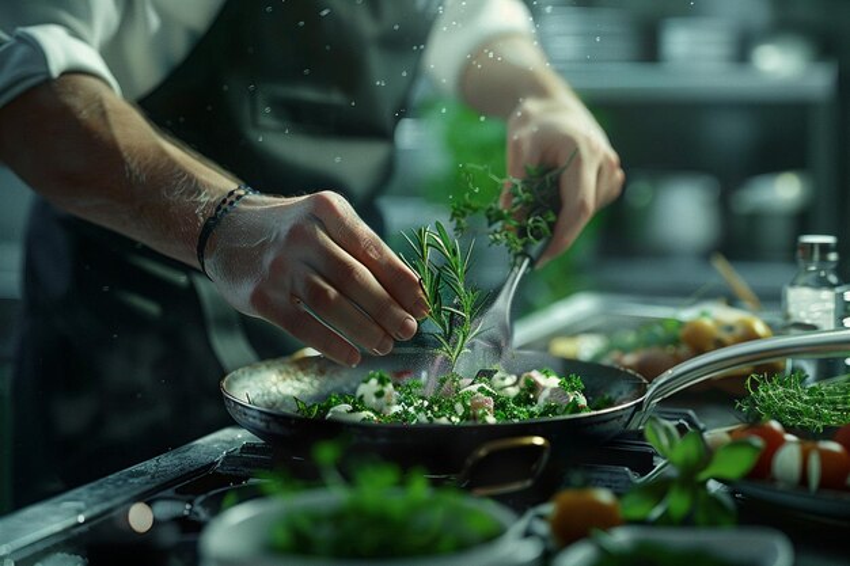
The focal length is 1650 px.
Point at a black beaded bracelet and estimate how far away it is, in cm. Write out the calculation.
Pixel: (217, 217)
Opposite edges: (198, 263), (241, 185)
Size in the image = √((241 - 198)² + (263 - 185)²) = 89 px
True size ≈ 6.1 cm
Depth = focal length × true size / size in the image = 1650 × 6.1 / 89 = 113.1 cm
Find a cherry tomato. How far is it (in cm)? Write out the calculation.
Pixel: (583, 513)
Opposite edges: (549, 524), (618, 501)
Size in the image = √((618 - 549)² + (524 - 501)²) = 73 px
True size ≈ 3.8 cm
Depth = focal length × true size / size in the image = 1650 × 3.8 / 73 = 85.9 cm
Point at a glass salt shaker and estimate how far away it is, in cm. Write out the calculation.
Pixel: (814, 299)
Opposite edges: (812, 380), (815, 235)
Size in the image = √((815 - 812)² + (380 - 235)²) = 145 px
True size ≈ 11.5 cm
Depth = focal length × true size / size in the image = 1650 × 11.5 / 145 = 130.9 cm
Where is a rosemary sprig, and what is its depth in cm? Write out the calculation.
Pixel: (446, 288)
Opposite edges: (428, 227), (462, 352)
Size in the image = √((462 - 428)² + (352 - 227)²) = 130 px
True size ≈ 8.8 cm
Depth = focal length × true size / size in the image = 1650 × 8.8 / 130 = 111.7 cm
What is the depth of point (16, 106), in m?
1.23
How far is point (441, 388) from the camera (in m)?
1.10
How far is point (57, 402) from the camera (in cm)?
142.1
